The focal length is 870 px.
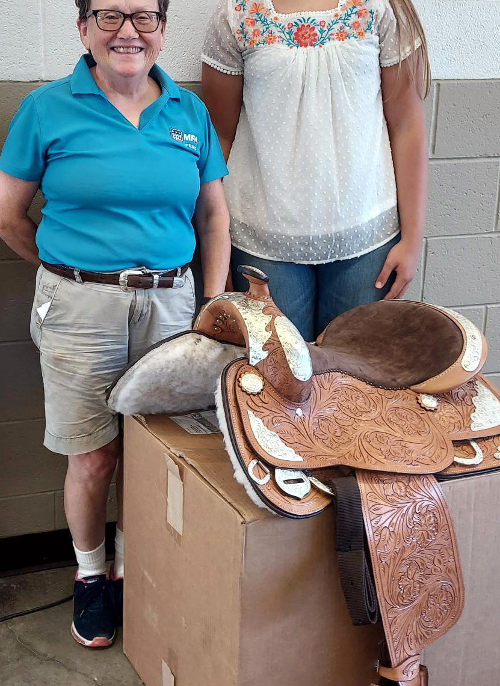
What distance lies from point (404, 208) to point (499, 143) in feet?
1.78

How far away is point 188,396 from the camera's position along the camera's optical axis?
1.76 m

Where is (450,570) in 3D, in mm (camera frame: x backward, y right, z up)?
(-1537, 346, -394)

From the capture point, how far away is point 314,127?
199cm

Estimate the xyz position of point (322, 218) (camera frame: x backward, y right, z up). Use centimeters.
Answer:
(-203, 17, 29)

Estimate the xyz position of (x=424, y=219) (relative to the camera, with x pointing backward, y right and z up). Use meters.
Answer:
(-2.31, 0.46, 0.33)

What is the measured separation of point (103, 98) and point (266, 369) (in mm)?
698

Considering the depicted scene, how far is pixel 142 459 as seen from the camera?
71.0 inches

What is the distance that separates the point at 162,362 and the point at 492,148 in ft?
4.42

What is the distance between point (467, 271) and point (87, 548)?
1344 mm

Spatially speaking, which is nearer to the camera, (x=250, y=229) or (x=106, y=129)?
(x=106, y=129)

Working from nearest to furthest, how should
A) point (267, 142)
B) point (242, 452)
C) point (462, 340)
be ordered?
point (242, 452), point (462, 340), point (267, 142)

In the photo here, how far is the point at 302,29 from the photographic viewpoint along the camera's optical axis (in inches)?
77.5

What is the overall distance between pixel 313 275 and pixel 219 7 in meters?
0.67

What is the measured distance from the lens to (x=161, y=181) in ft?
5.94

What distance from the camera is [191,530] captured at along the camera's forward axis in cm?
162

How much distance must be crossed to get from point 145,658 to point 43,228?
96cm

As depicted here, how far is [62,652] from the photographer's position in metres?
2.05

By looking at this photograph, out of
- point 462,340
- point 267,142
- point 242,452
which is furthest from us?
point 267,142

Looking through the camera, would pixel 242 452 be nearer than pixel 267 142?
Yes

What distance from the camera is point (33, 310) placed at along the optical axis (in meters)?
1.94

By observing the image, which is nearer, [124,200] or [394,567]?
[394,567]

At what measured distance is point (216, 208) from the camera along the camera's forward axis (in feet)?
6.63
